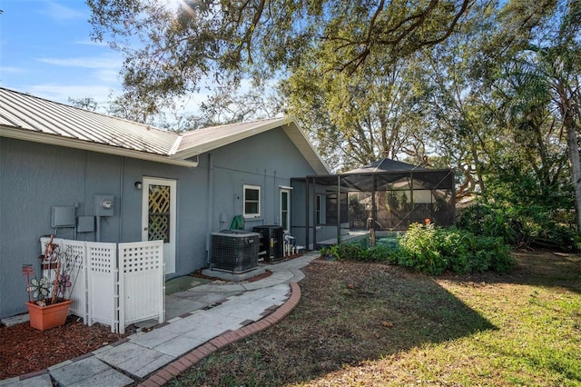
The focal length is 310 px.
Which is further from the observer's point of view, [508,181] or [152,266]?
[508,181]

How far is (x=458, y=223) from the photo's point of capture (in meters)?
11.5

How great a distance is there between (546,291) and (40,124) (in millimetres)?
8829

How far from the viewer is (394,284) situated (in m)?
6.06

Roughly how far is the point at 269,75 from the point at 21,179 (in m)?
5.49

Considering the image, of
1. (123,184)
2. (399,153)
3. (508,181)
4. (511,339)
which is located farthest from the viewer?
(399,153)

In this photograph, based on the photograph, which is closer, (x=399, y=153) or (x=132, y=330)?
(x=132, y=330)

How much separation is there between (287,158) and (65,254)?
7717mm

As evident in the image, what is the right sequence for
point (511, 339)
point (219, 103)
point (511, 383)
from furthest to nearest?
point (219, 103), point (511, 339), point (511, 383)

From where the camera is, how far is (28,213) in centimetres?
422

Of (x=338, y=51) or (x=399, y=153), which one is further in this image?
(x=399, y=153)

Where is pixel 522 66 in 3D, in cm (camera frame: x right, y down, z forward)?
(729, -398, 978)

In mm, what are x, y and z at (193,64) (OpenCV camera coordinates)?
(-2013, -2675, 6480)

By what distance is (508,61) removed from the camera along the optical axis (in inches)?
397

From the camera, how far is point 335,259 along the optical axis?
8.41 meters

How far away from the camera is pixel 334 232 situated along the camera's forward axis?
1396 centimetres

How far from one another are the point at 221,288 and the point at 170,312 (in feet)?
4.73

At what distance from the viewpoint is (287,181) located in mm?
10938

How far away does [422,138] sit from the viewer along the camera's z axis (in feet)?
60.6

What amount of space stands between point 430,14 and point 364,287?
6.00 m

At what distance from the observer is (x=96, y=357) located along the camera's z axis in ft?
10.2

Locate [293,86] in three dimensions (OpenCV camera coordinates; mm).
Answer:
(86, -2876, 8391)

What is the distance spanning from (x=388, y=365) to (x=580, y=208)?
1132 cm
